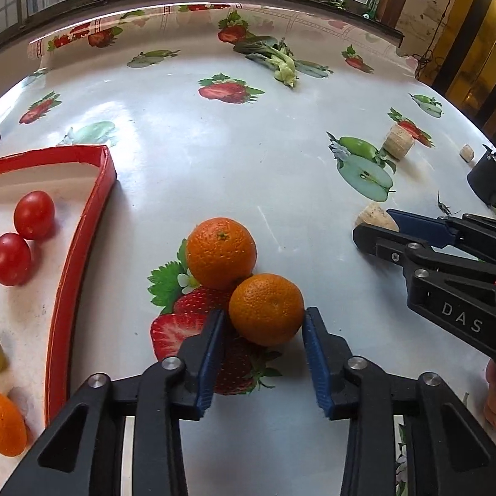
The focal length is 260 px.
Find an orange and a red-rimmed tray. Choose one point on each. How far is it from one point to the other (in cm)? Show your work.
Orange: pixel (266, 309), depth ≈ 10.6 cm
Red-rimmed tray: pixel (79, 176), depth ≈ 14.9 cm
Difference in the image plane ≈ 16.0 cm
Depth difference = 14.9 - 10.6 = 4.3 cm
Total distance = √(difference in the image plane² + depth difference²) = √(16.0² + 4.3²) = 16.6 cm
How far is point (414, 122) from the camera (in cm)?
31.8
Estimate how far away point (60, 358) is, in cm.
8.1
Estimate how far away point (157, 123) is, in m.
0.20
